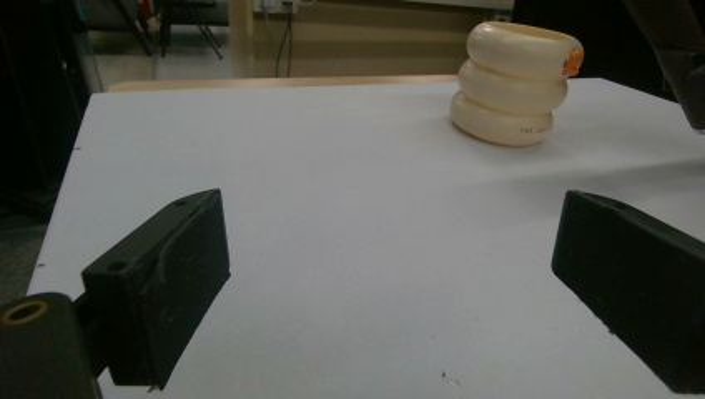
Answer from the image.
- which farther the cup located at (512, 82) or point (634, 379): the cup located at (512, 82)
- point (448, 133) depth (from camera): 36 cm
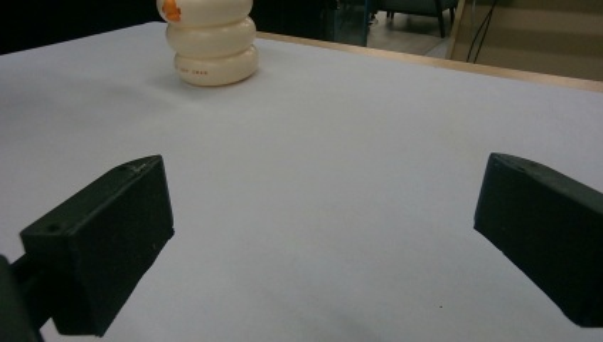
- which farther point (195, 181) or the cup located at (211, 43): the cup located at (211, 43)
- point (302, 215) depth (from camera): 19 cm
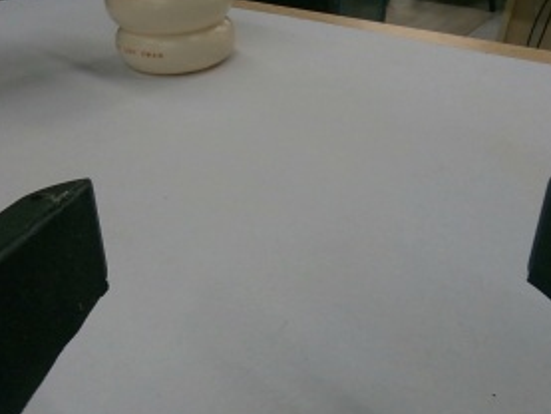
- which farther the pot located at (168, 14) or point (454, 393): the pot located at (168, 14)
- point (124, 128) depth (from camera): 29 cm
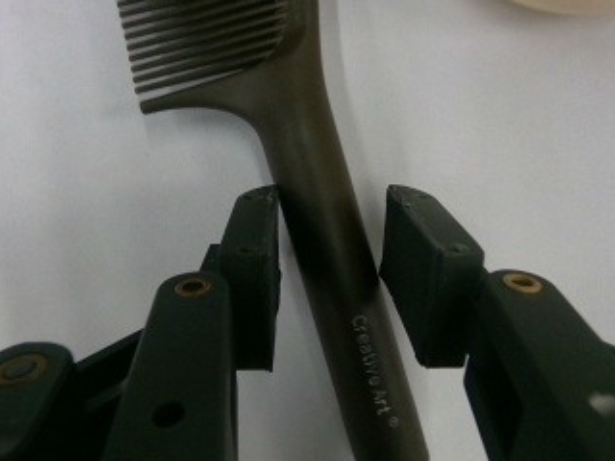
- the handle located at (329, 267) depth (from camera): 9 cm
